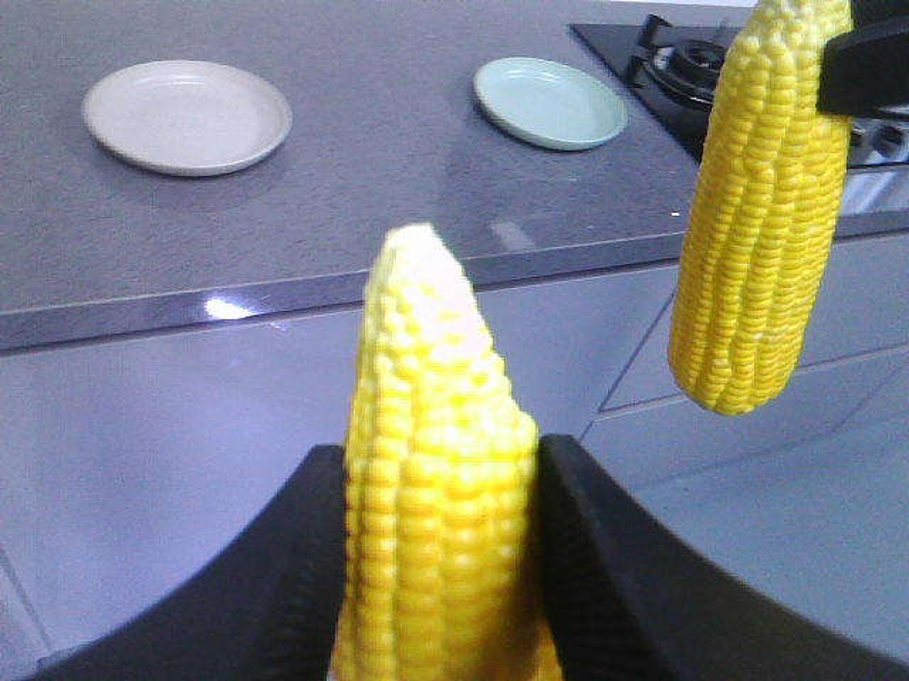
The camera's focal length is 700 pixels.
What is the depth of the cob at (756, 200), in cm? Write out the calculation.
True span ≈ 5.0 cm
Endpoints: (697, 188), (837, 218)
Apparent span = √((837 - 697)² + (218 - 188)²) = 143 px
Distance = focal length × true span / apparent span = 700 × 5.0 / 143 = 24.5 cm
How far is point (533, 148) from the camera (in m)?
0.882
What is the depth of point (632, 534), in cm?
8.4
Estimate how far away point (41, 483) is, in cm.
75.6
